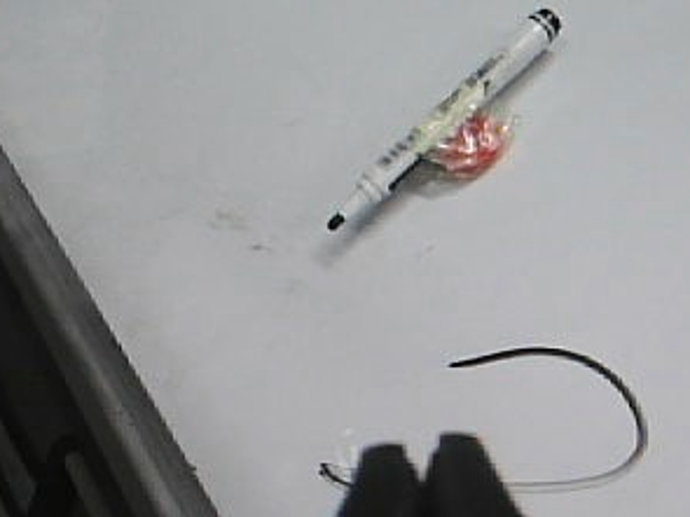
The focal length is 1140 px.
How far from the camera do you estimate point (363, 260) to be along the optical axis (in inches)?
19.01

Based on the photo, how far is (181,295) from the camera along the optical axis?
51.8 centimetres

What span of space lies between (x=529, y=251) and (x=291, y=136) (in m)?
0.147

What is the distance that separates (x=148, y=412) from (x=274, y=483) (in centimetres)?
7.4

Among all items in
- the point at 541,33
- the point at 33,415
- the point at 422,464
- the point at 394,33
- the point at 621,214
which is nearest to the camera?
the point at 422,464

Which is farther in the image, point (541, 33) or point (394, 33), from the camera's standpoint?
point (394, 33)

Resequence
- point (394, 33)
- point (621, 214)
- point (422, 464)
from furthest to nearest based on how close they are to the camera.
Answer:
point (394, 33) > point (621, 214) > point (422, 464)

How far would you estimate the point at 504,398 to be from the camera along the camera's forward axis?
16.49 inches

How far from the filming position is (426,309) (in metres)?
0.455

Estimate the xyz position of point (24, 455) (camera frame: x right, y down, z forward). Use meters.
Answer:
(-0.178, 0.109, 0.663)

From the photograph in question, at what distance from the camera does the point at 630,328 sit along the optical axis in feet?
1.348

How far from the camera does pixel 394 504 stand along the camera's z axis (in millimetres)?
97

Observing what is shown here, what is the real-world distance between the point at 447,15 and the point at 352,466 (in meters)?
0.224

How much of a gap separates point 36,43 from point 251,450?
13.00 inches

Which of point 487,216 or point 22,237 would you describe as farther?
point 22,237

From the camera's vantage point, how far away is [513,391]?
0.419 meters

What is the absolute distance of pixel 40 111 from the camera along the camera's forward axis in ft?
2.100

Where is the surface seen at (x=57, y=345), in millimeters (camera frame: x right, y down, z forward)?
(-130, 39, 534)

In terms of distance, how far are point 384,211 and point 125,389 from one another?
13.4 cm

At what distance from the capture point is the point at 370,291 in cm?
47.3

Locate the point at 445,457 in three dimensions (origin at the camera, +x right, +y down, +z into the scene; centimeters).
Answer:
(0.9, 1.9, 10.8)

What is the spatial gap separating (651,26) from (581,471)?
7.79 inches

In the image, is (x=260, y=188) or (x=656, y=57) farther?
(x=260, y=188)
